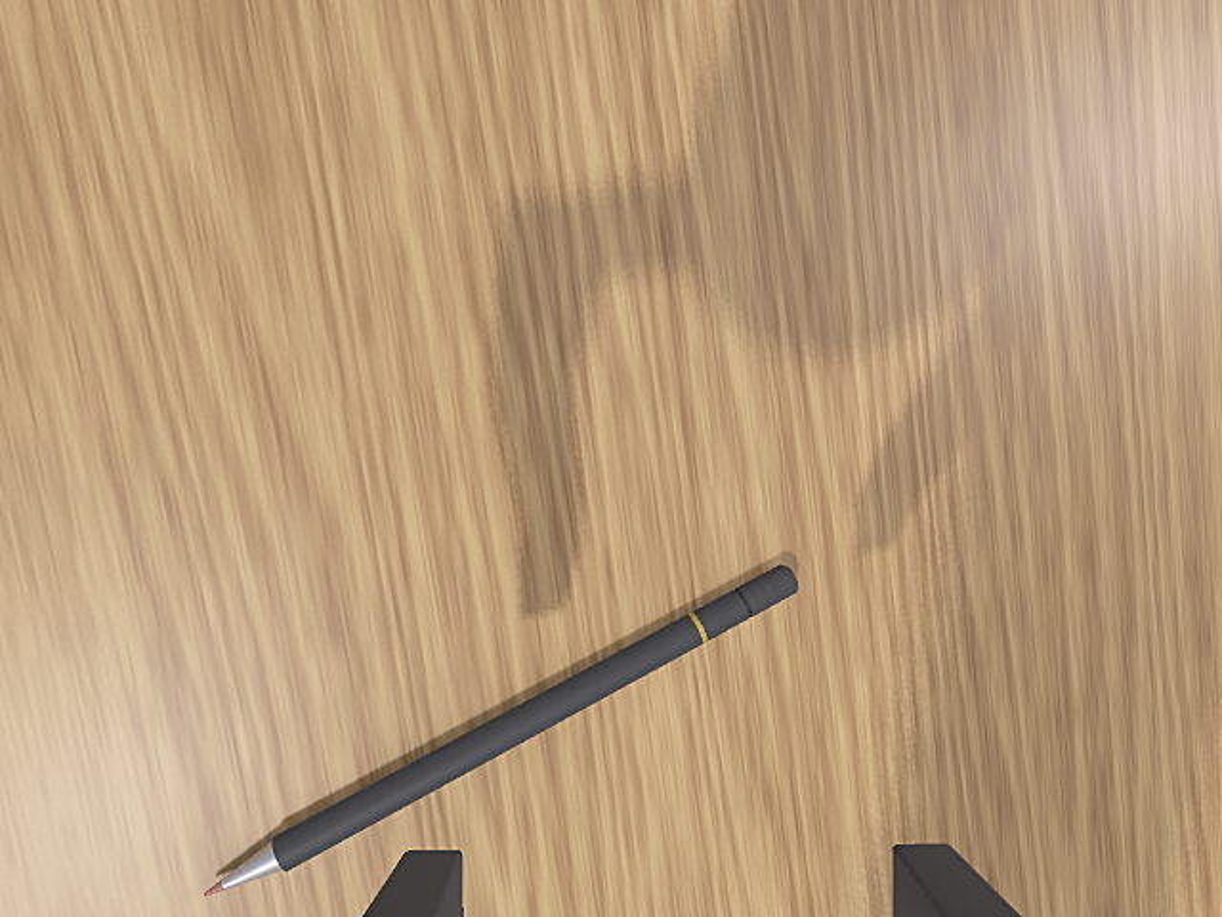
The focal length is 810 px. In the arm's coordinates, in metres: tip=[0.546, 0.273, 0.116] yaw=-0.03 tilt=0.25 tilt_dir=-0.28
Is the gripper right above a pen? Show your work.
Pen: at (510, 728)
Where the gripper would land: (581, 713)
Error right in the image ~ -0.017 m
Error up in the image ~ 0.001 m
Image right, in the arm's axes = (cos(yaw), sin(yaw)) = (cos(-0.03), sin(-0.03)) = (1.000, -0.030)
Image up, in the arm's axes = (-sin(yaw), cos(yaw)) = (0.030, 1.000)
Move = error right * image right + error up * image up = -0.017 * (1.000, -0.030) + 0.001 * (0.030, 1.000) = (-0.017, 0.002) m
New position = tip + move = (0.546, 0.273) + (-0.017, 0.002) = (0.529, 0.275) m
Distance to move = sqrt((-0.017)**2 + 0.002**2) = 0.017 m
Lined up (within 0.02 m)? 0.017 < 0.02, so yes
